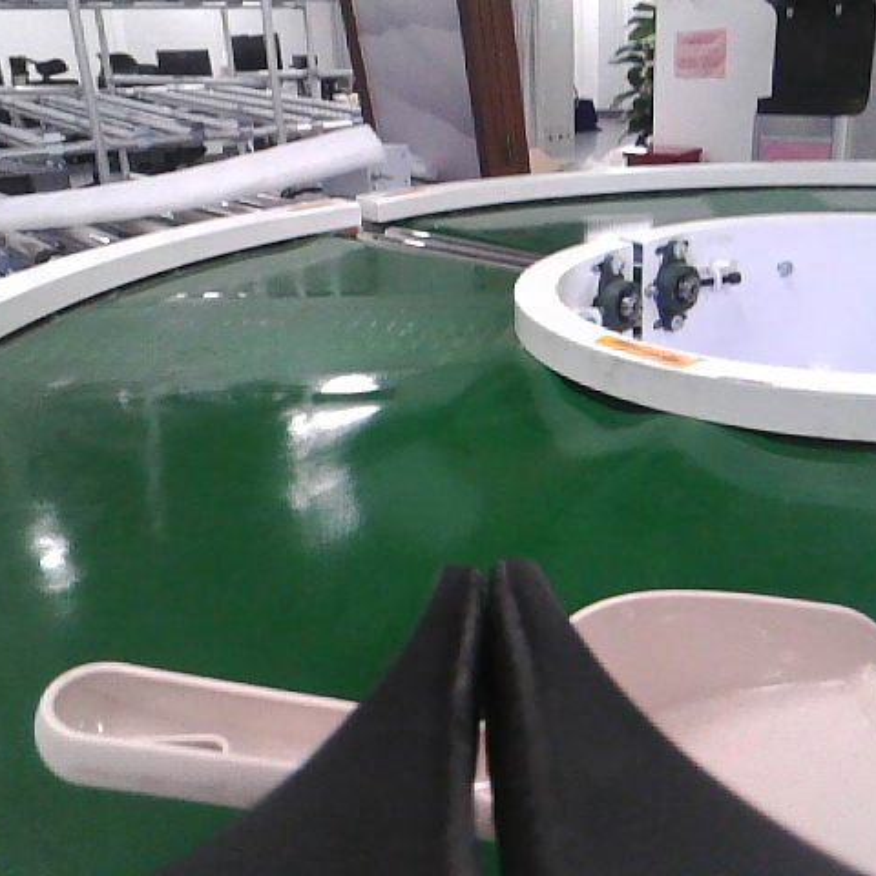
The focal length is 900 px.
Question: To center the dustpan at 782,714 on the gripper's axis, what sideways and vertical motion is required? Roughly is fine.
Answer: 12 cm to the right / 17 cm down

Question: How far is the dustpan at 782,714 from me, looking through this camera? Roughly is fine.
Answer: 34 cm

